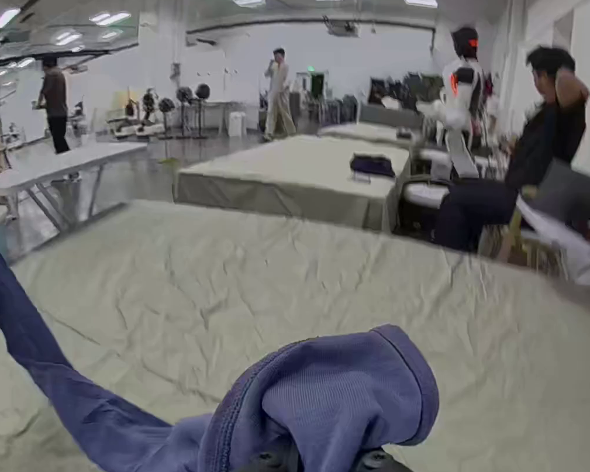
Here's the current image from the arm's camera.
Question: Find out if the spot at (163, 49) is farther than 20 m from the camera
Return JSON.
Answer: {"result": false}

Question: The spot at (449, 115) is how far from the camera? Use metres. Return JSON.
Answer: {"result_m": 1.94}

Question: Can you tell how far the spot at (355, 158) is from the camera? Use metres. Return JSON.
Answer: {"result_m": 1.89}

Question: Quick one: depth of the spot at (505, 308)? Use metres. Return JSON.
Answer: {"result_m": 0.68}

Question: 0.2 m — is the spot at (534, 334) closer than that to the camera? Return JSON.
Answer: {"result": false}

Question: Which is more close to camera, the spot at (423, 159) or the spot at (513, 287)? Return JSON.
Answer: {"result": "spot at (513, 287)"}

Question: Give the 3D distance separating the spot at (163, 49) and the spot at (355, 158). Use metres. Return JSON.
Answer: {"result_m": 7.69}

